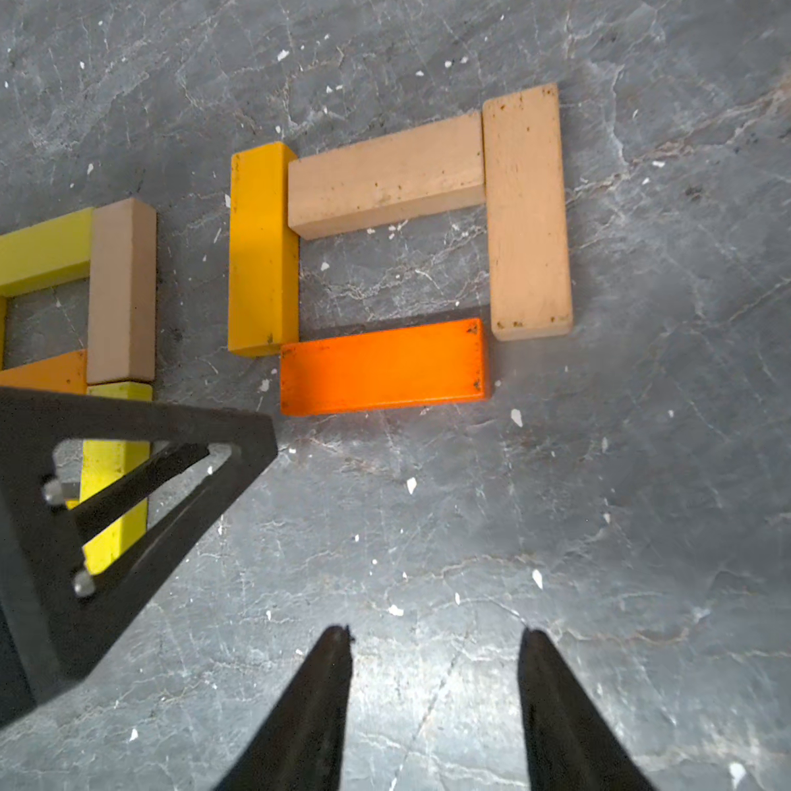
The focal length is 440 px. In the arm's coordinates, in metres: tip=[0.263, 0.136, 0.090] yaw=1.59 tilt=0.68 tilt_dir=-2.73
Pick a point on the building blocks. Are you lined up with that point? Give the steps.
Building blocks: at (384, 177)
Spot straight below the gripper: (504, 570)
Error right in the image ~ -0.045 m
Error up in the image ~ 0.150 m
Image right, in the arm's axes = (cos(yaw), sin(yaw)) = (cos(1.59), sin(1.59)) = (-0.019, 1.000)
Image up, in the arm's axes = (-sin(yaw), cos(yaw)) = (-1.000, -0.019)
Move = error right * image right + error up * image up = -0.045 * (-0.019, 1.000) + 0.150 * (-1.000, -0.019) = (-0.149, -0.048) m
Target = tip + move = (0.263, 0.136) + (-0.149, -0.048) = (0.114, 0.088) m
Distance to move = sqrt((-0.149)**2 + (-0.048)**2) = 0.157 m
Lined up (within 0.02 m)? 0.157 >= 0.02, so no
